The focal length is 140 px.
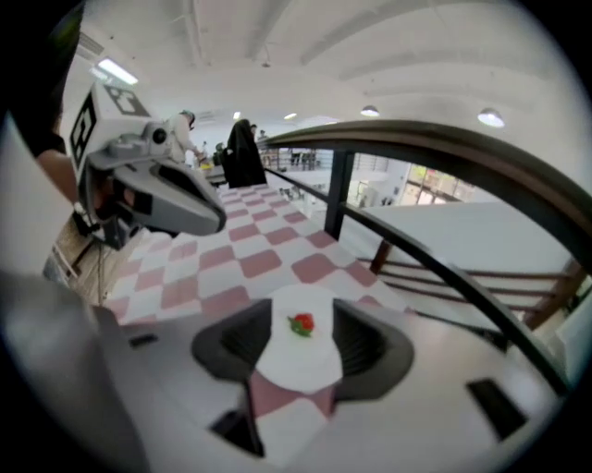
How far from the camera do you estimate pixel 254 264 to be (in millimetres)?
282

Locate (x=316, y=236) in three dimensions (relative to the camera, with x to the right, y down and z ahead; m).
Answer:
(0.047, 0.006, 0.365)

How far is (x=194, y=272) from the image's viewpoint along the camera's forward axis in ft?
0.835

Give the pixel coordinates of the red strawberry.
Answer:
[302, 324]

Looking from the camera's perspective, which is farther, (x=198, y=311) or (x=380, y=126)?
(x=380, y=126)

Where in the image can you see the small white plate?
(298, 363)

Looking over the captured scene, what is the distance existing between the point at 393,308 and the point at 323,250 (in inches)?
7.17

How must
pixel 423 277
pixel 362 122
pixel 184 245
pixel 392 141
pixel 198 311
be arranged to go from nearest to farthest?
pixel 198 311
pixel 392 141
pixel 362 122
pixel 184 245
pixel 423 277

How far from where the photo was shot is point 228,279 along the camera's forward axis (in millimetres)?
248

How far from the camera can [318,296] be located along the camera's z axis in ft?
0.709

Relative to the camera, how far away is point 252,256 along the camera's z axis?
30.4 centimetres

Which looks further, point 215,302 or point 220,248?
point 220,248

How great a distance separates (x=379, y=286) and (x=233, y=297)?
0.265 metres

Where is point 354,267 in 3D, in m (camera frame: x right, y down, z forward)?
(0.115, 0.069, 0.272)

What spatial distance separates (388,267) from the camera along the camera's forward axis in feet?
6.194

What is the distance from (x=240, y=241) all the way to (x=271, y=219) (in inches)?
5.37

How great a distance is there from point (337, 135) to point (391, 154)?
6.83 inches

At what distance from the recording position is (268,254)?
0.309 m

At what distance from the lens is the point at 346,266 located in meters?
0.274
